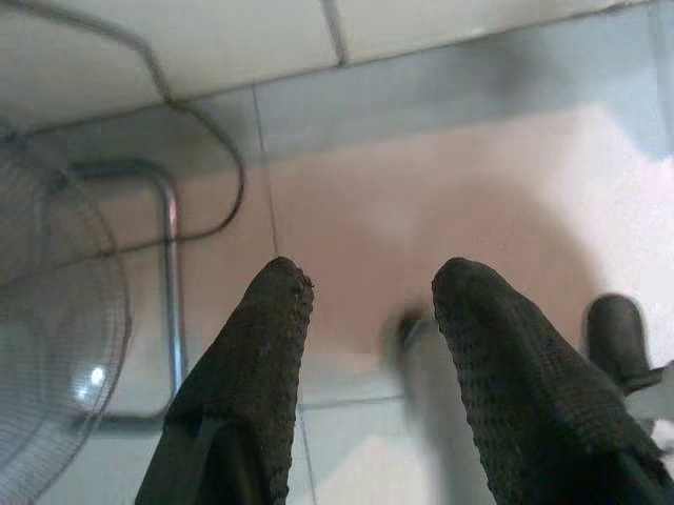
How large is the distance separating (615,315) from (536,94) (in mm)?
333

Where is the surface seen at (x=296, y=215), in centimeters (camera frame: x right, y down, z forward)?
(-7.1, -6.4, 68.5)

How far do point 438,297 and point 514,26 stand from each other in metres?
0.642

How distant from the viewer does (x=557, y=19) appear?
1.999 feet

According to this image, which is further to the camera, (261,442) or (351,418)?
(351,418)

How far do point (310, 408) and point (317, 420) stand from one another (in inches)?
0.84

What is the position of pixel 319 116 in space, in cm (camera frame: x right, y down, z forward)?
(-3.4, -22.3, 68.1)

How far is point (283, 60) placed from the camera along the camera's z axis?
58.7 centimetres

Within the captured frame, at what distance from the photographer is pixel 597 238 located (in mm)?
597

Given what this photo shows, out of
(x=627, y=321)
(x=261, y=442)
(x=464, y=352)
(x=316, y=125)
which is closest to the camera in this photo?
(x=261, y=442)

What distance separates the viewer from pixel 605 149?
0.598 meters

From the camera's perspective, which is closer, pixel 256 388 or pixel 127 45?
pixel 256 388

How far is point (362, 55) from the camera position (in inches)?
24.04

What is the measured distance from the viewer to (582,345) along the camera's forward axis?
0.602 m

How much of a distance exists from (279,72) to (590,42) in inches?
17.54

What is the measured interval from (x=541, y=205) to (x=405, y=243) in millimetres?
203

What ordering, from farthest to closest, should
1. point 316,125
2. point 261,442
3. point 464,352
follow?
1. point 316,125
2. point 464,352
3. point 261,442

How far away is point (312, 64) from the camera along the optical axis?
61.1 cm

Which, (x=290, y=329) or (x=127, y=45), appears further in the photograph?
(x=127, y=45)

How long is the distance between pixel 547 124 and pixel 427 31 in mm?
220

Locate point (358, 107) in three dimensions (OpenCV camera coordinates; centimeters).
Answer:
(2.8, -23.2, 66.8)

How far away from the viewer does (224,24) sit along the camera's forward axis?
1.560ft

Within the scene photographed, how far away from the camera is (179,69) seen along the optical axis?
55.9 centimetres
